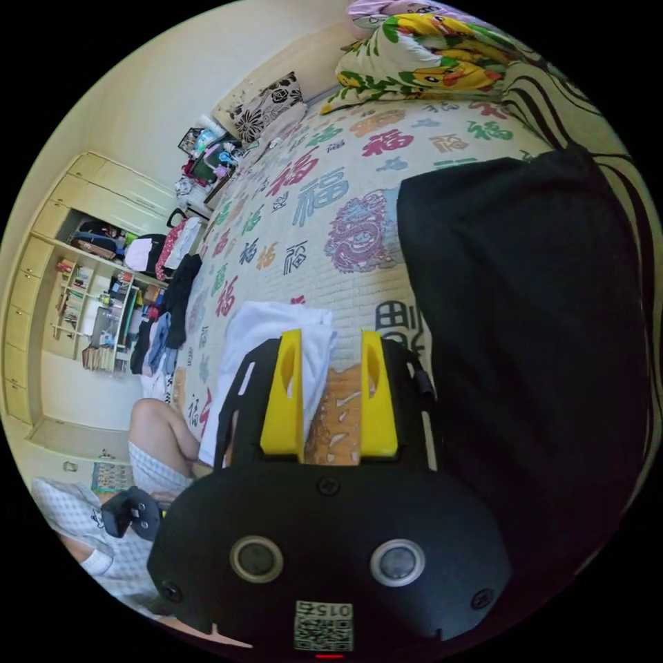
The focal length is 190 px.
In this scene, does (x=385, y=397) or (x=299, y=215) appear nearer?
(x=385, y=397)

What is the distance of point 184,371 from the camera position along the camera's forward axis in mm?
518

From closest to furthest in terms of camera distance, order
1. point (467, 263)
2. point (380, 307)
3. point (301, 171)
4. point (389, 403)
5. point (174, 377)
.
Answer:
1. point (389, 403)
2. point (467, 263)
3. point (380, 307)
4. point (301, 171)
5. point (174, 377)

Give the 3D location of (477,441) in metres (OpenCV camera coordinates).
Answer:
(0.080, 0.059, 0.081)

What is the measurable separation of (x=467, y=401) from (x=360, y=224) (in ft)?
0.811

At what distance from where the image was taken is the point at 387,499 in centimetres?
4.0

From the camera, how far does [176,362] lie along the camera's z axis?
1.975ft

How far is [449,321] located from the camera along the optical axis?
106 millimetres

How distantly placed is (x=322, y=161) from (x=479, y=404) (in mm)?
537

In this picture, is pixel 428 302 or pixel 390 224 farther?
pixel 390 224

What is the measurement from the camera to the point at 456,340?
0.102 m

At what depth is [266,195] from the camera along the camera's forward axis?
0.462m

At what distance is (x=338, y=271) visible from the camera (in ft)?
0.800

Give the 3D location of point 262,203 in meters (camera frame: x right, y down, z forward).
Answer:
(-0.205, -0.377, 0.458)

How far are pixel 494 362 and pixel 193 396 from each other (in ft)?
2.013

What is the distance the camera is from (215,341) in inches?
15.98

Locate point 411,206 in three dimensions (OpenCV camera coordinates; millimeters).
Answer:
(62, -103, 128)

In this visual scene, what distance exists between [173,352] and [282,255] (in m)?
0.640

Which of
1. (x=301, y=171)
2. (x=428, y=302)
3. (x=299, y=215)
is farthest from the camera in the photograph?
(x=301, y=171)

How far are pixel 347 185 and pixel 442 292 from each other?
0.296m

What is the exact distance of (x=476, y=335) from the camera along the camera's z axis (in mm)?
91

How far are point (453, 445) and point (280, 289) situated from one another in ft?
0.980

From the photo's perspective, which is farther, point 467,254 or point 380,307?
point 380,307
